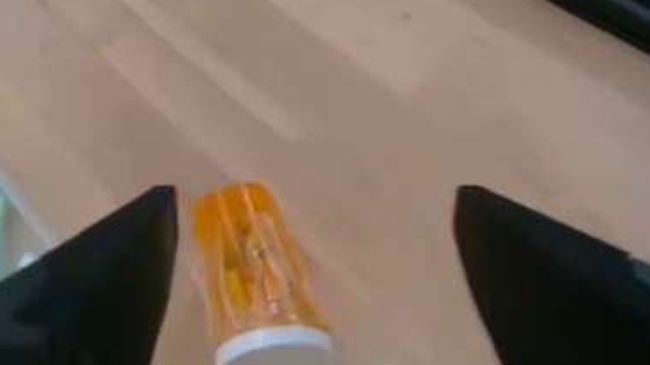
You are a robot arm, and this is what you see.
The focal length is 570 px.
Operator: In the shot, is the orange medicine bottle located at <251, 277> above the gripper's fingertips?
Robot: Nope.
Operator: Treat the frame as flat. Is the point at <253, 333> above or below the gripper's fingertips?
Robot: Below.
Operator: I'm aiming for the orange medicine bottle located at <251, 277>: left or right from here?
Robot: Left.
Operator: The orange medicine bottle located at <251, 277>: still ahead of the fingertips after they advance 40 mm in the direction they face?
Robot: Yep.
